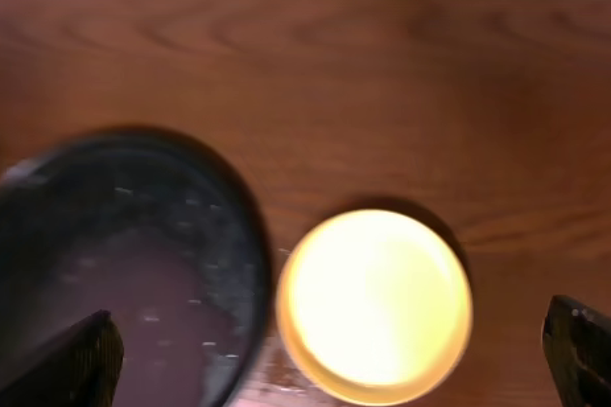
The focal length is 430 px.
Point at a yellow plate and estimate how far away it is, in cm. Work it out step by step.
Pixel: (374, 300)
Opposite edges: (277, 307), (471, 307)
Size in the image = 471 − 277 = 194 px
Real size ≈ 19.1 cm
Distance = focal length × real size / size in the image = 430 × 19.1 / 194 = 42.3 cm
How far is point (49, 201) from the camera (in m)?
0.50
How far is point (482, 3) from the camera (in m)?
0.51
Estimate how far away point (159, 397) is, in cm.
43.9
